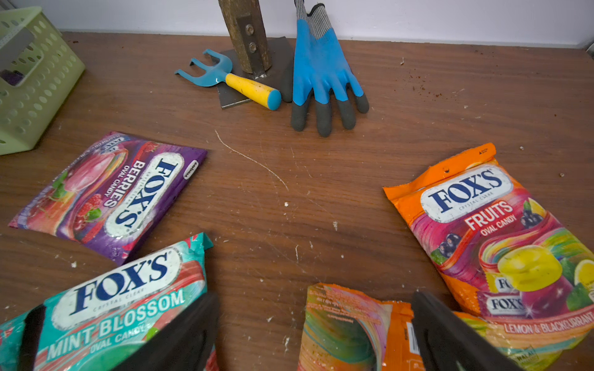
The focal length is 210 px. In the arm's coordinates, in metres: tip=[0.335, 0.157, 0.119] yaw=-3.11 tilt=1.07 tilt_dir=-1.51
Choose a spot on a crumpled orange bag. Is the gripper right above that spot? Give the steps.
Crumpled orange bag: pixel (346, 324)
Going straight down, the gripper lands at: (314, 321)
Offset right in the image ≈ 0.025 m
Offset up in the image ≈ -0.002 m
Image right, in the arm's axes = (cos(yaw), sin(yaw)) = (cos(-3.11), sin(-3.11)) = (-1.000, -0.032)
Image up, in the arm's axes = (-sin(yaw), cos(yaw)) = (0.032, -1.000)
Move = offset right · image right + offset up · image up = 0.025 · (-1.000, -0.032) + (-0.002) · (0.032, -1.000) = (-0.025, 0.001) m
Goal = tip + move = (0.335, 0.157) + (-0.025, 0.001) = (0.310, 0.158) m
Distance to move = √((-0.025)² + 0.001²) = 0.025 m
Lined up (within 0.02 m)? 0.025 ≥ 0.02, so no
